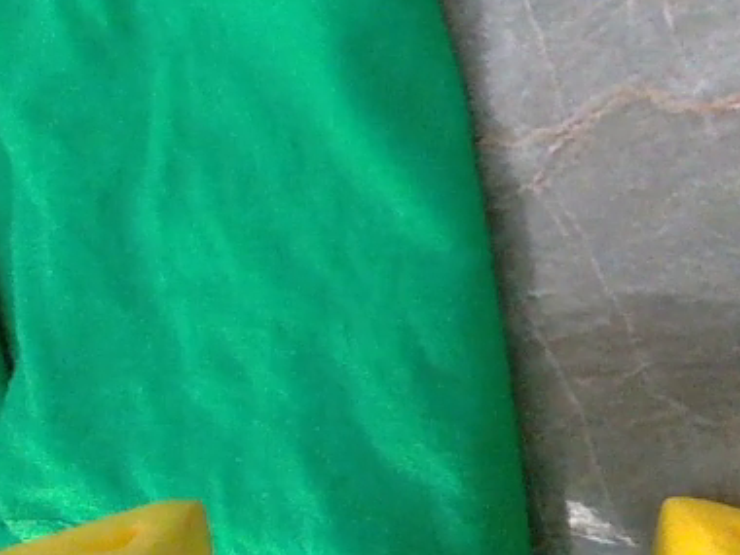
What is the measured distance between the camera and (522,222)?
101mm

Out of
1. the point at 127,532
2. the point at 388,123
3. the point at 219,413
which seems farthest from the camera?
the point at 219,413

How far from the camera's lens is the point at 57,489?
16.1 cm

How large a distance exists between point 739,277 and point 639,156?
1.8 centimetres

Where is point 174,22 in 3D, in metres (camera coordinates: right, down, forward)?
(-0.033, -0.043, 0.130)

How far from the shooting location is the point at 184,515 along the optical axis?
8.8 cm

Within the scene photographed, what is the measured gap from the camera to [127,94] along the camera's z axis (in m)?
0.14

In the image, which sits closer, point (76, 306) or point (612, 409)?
point (612, 409)

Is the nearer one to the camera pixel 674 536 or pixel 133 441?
pixel 674 536

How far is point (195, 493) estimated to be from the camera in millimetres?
142

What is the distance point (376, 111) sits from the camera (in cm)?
10.6

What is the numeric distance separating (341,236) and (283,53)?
1.15 inches

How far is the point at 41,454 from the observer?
0.16 meters

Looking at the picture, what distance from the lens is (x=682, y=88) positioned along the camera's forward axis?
0.281 ft

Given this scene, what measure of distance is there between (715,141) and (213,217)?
8.1cm

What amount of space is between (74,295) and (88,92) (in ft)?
0.13

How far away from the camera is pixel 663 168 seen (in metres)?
0.09

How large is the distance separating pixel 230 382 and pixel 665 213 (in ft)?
0.26

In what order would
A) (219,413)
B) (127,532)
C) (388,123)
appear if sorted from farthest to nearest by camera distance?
1. (219,413)
2. (388,123)
3. (127,532)

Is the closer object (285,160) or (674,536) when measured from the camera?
(674,536)

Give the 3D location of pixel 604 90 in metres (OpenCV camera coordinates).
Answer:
(0.029, -0.023, 0.092)

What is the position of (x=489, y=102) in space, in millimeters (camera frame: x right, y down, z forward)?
(16, -24, 102)

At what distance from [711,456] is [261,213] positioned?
0.246ft
